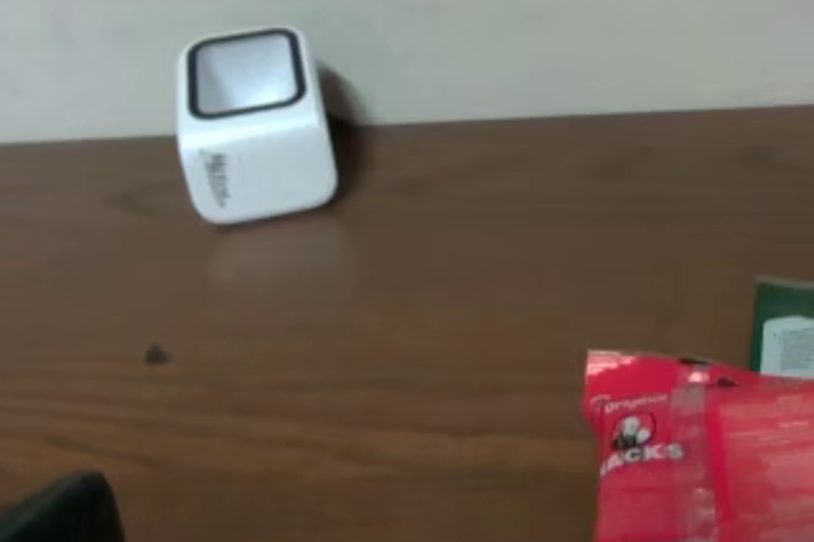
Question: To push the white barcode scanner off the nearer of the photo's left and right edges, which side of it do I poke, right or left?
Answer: right

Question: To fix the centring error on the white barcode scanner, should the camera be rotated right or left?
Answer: left

